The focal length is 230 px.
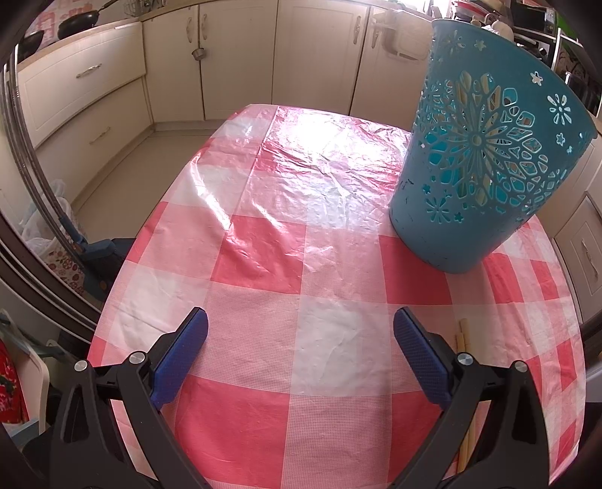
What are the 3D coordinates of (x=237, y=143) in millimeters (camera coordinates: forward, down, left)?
(225, -107, 66)

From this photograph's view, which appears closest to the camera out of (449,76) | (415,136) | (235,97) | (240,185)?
(449,76)

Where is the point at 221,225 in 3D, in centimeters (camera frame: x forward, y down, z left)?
(15.8, -1.4, 5.5)

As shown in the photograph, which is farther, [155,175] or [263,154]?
[155,175]

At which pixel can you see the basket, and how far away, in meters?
[489,169], 0.085 meters

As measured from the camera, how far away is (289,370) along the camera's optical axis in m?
0.11

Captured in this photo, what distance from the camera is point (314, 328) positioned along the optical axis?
0.12 m

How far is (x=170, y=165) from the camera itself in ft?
2.99

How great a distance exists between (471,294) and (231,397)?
18.1cm

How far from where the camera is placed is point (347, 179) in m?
0.21

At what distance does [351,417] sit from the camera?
9.2cm

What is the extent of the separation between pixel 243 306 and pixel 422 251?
5.13 inches

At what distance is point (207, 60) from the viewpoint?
77.1 cm

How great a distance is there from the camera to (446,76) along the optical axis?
0.08m

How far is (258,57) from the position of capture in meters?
0.77

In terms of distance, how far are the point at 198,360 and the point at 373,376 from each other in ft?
0.31

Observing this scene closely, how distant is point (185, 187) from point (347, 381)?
185 mm
